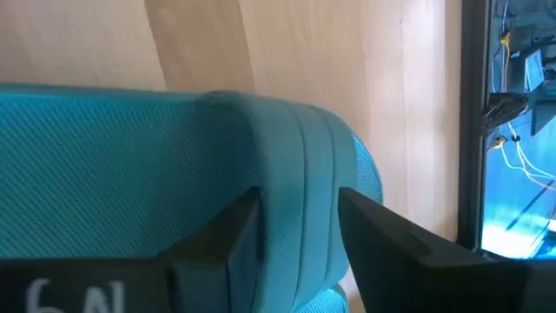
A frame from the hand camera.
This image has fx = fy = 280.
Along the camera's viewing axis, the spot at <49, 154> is 9.5cm out.
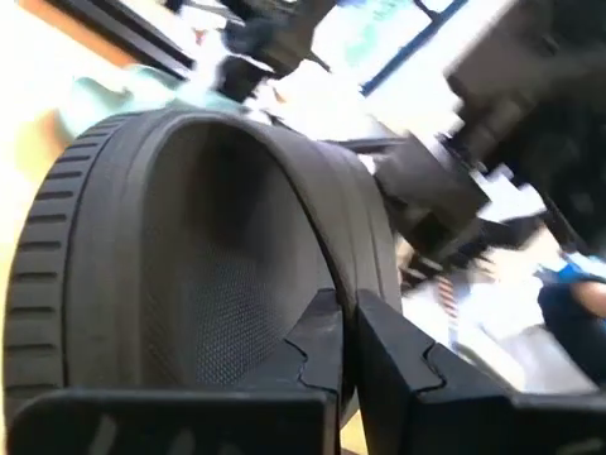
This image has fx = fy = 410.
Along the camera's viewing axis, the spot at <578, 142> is 20.0cm out.
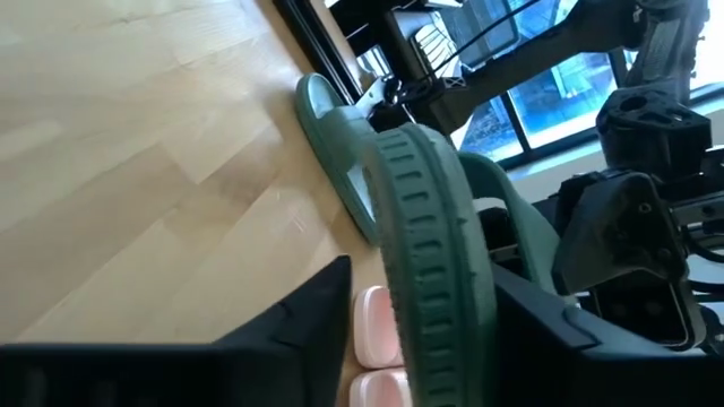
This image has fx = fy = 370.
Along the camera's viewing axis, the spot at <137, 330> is 24.4cm out.
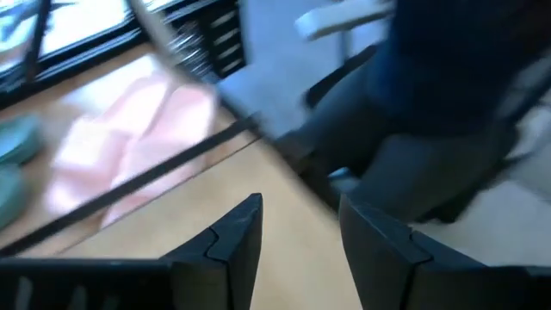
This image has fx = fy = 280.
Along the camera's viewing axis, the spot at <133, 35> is 55.5cm out.
